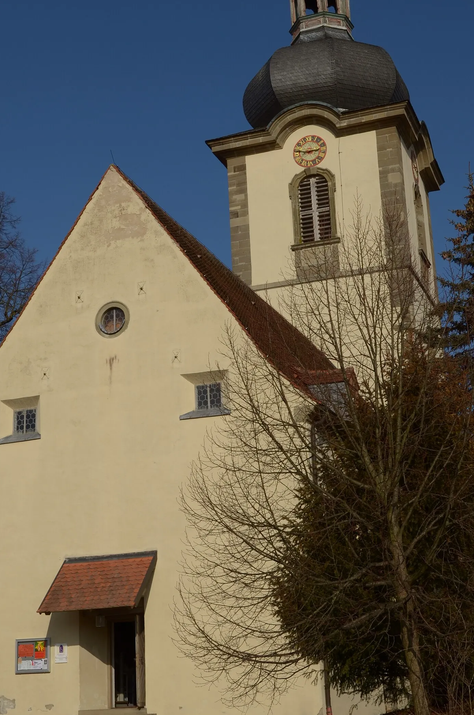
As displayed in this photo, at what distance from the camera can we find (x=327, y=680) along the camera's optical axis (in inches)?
621

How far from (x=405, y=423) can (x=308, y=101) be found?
19.1 m

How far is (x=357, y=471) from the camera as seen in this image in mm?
11481

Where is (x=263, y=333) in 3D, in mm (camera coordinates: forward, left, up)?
(19741, -474, 416)

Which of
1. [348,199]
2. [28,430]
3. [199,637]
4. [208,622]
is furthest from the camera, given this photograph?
[348,199]

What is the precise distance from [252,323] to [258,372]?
419cm

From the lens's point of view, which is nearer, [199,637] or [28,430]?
[199,637]

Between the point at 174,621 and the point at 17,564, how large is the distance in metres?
3.55

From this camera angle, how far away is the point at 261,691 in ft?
55.0

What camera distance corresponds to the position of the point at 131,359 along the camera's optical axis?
2148 cm

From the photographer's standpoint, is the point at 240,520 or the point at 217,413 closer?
the point at 240,520

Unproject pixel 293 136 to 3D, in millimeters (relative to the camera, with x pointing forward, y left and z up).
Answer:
(29156, -1478, 5800)

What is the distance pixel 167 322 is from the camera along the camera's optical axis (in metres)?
21.3

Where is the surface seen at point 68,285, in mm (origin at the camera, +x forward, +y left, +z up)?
(22408, 3389, 1440)

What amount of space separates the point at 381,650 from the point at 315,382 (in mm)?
3078

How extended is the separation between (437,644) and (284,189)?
1936 cm

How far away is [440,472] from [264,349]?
6.74 metres

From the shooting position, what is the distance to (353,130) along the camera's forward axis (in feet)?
93.0

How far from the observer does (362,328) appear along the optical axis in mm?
12038

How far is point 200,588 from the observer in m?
18.7

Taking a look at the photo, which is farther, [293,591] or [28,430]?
[28,430]

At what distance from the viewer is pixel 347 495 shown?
37.9 ft

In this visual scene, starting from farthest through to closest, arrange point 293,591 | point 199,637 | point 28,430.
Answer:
point 28,430
point 199,637
point 293,591
